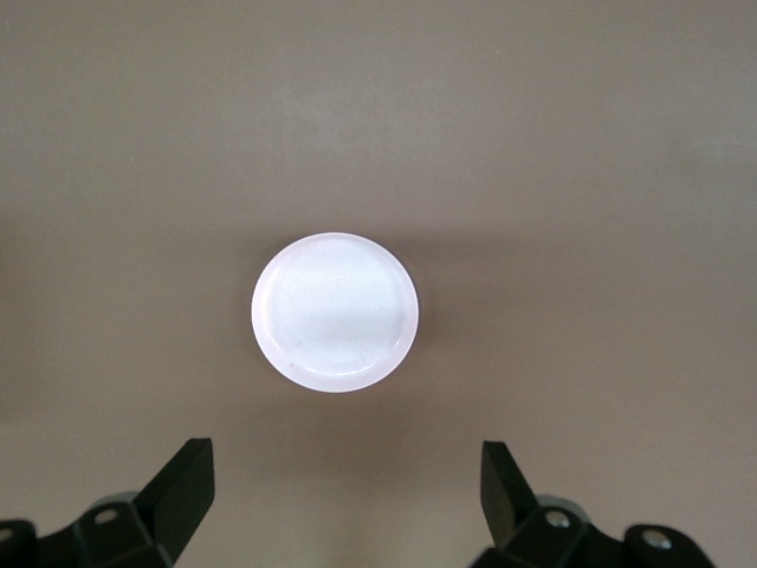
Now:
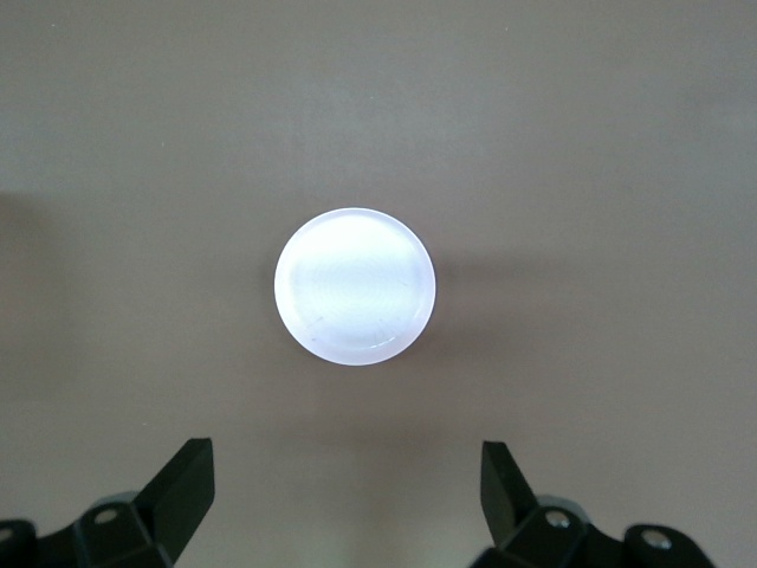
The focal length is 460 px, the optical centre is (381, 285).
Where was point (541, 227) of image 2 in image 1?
[526, 255]
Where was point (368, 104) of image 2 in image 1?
[352, 124]
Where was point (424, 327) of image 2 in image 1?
[406, 353]
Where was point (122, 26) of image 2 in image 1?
[87, 31]
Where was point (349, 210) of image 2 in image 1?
[330, 234]
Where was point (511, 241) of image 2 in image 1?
[496, 268]
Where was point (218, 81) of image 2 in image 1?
[192, 94]
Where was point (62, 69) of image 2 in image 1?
[18, 74]
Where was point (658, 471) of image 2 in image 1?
[632, 494]
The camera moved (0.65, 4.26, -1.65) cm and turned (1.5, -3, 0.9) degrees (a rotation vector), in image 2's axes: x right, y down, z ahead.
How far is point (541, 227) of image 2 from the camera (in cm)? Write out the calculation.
In image 1: (526, 255)
Lens distortion: small
Corrected for the turn = (526, 255) rotated by (-1.5, 3, -0.9) degrees = (552, 264)
Shift in y = 264 - 227 = 37 px
Pixels from centre = 264 - 285 = -21 px
Depth = (focal length × move down - pixels from centre × move ahead) / shift = (460 × 4.26 - (-21) × (-1.65)) / 37 = (1959.6 - 34.65) / 37 = 1924.95 / 37 = 52.0 cm
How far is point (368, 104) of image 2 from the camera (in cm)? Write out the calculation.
In image 1: (352, 124)
Lens distortion: small
Corrected for the turn = (352, 124) rotated by (-1.5, 3, -0.9) degrees = (374, 138)
Shift in y = 138 - 104 = 34 px
Pixels from centre = 138 - 285 = -147 px
Depth = (focal length × move down - pixels from centre × move ahead) / shift = (460 × 4.26 - (-147) × (-1.65)) / 34 = (1959.6 - 242.55) / 34 = 1717.05 / 34 = 50.5 cm
